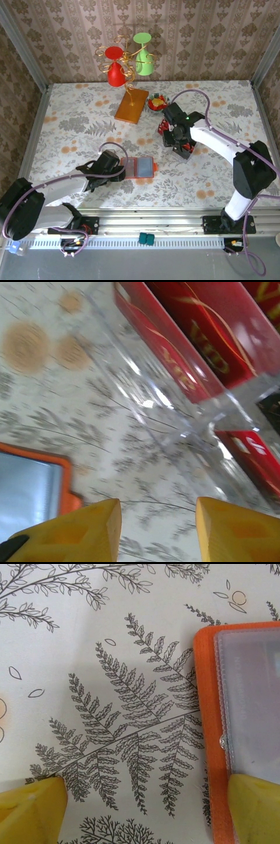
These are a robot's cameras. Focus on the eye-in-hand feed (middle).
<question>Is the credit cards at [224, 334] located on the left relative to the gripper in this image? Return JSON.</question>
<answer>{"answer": false}</answer>
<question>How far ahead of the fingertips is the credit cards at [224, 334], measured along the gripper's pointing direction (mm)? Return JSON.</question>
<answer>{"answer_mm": 36}</answer>
